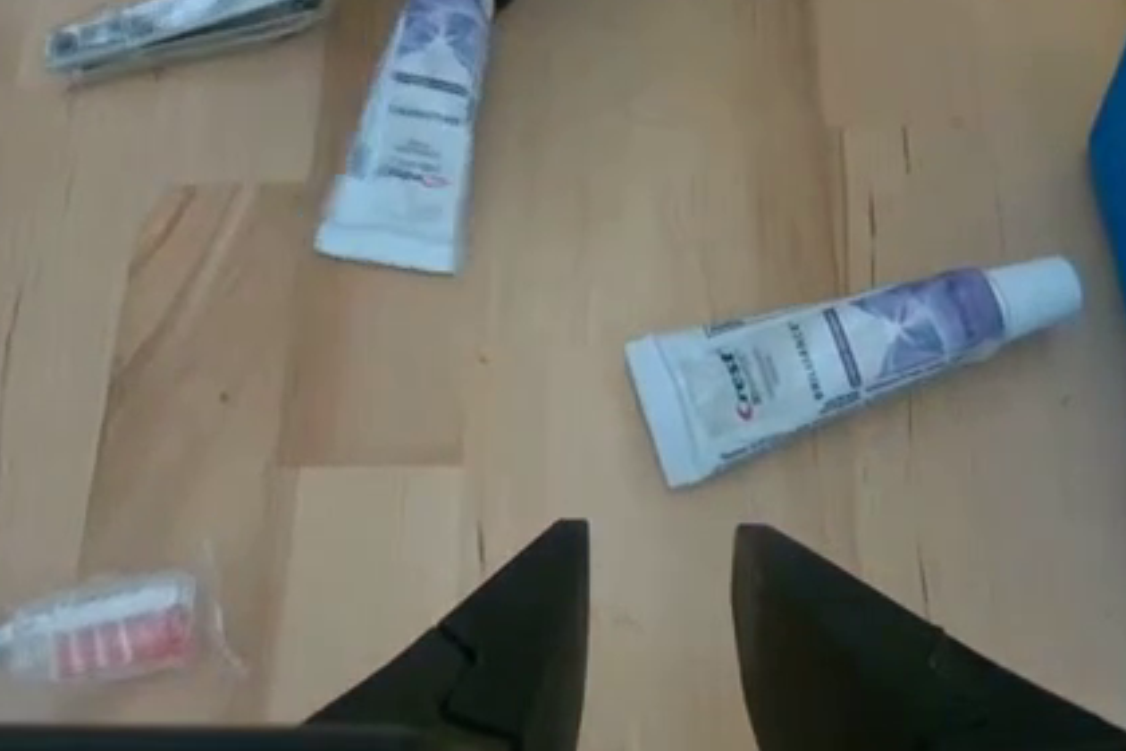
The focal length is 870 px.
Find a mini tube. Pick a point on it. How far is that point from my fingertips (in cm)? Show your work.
Where the fingertips would meet: pixel (679, 553), depth ~ 10.9 cm
Mini tube: pixel (743, 382), depth ~ 20.0 cm
Forward = object depth - fingertip depth = 20.0 - 10.9 = 9.1 cm
Right of the fingertips ~ 2.4 cm
Down from the fingertips ~ -2.4 cm
Straight-line distance = sqrt(forward**2 + right**2 + down**2) = sqrt(9.1**2 + 2.4**2 + (-2.4)**2) = 9.7 cm
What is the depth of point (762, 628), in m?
0.091
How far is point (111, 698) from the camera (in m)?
0.198
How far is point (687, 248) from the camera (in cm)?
22.2
